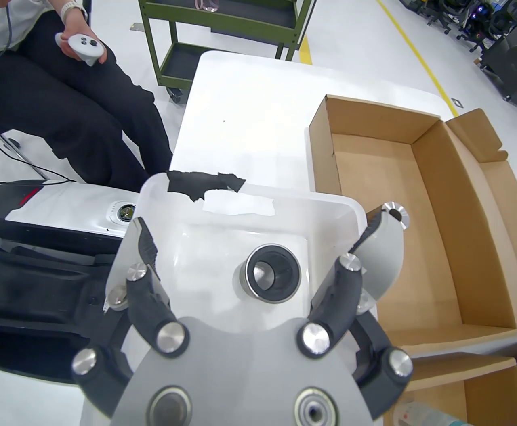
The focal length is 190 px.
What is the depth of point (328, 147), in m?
0.253
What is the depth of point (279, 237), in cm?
25.3
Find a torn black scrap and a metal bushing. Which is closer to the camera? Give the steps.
Torn black scrap: pixel (192, 184), depth ≈ 17.0 cm
Metal bushing: pixel (275, 274), depth ≈ 19.3 cm
Comparison: 17.0 < 19.3
Closer to the camera: torn black scrap
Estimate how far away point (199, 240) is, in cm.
24.4
